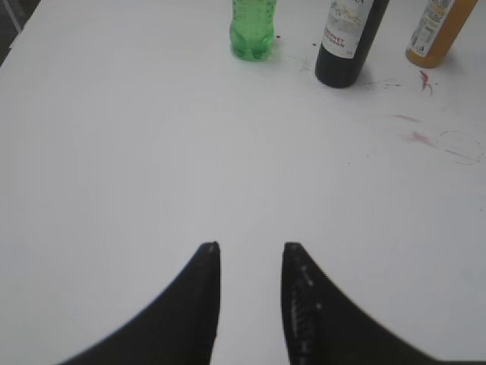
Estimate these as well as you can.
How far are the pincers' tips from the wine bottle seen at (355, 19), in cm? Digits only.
36.5
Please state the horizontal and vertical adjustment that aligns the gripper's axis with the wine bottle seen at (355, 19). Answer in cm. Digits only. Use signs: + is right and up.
[11.4, 8.5]
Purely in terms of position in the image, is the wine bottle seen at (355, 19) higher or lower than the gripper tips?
higher
